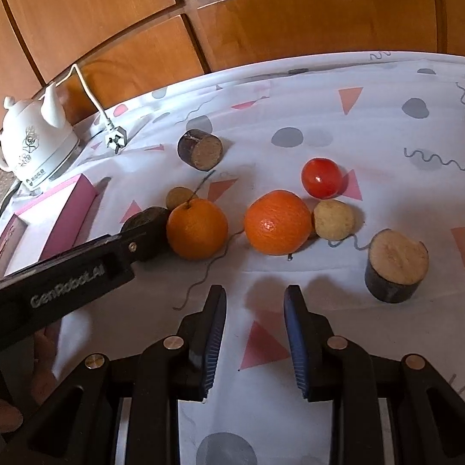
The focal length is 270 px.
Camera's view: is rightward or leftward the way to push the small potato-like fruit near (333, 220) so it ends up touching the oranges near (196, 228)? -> Leftward.
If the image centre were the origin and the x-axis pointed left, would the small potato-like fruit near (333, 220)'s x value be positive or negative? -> Negative.
